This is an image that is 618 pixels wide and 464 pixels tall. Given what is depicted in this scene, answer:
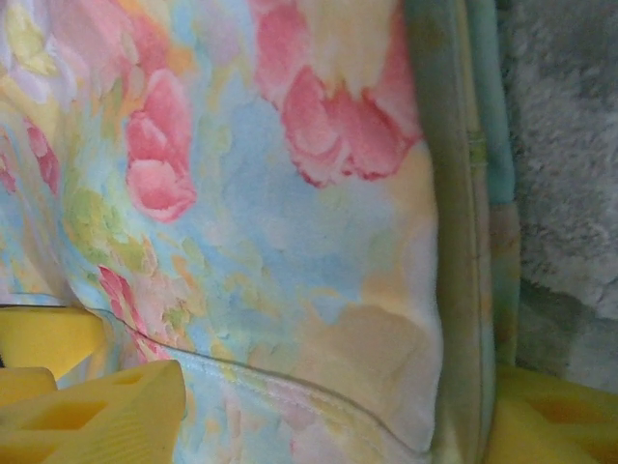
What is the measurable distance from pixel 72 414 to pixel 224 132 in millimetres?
67

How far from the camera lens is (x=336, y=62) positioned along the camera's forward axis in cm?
6.9

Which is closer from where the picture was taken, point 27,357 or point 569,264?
point 569,264

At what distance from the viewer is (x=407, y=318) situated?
0.074 meters

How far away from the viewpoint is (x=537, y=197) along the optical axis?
0.239ft

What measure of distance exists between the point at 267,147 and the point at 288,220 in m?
0.017

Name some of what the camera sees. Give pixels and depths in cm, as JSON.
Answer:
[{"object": "cloth", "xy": [270, 242], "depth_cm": 9.1}]

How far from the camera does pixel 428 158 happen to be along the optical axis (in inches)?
2.53

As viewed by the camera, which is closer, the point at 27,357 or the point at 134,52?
the point at 134,52

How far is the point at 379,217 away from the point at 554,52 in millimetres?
41

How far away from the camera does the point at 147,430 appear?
0.247 ft

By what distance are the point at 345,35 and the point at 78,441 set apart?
3.14 inches

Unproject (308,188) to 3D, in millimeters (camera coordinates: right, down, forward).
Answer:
(0, -9, 81)

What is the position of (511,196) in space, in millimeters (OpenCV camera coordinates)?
(39, -7, 73)

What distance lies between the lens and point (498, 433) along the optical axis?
69mm

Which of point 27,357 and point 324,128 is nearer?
point 324,128

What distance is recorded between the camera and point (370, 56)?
2.55 inches

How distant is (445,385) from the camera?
2.89 inches
